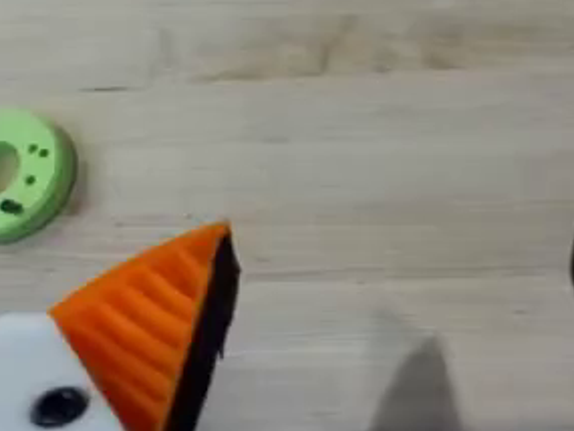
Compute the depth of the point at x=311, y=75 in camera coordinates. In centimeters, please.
48.3 centimeters.
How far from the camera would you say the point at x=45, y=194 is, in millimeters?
479 millimeters.
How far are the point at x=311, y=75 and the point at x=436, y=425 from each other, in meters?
0.233 meters.
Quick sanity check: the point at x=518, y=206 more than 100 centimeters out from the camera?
Nope.
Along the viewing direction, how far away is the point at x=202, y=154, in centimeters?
48.3 centimeters.
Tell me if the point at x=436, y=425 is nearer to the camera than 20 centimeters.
Nope.
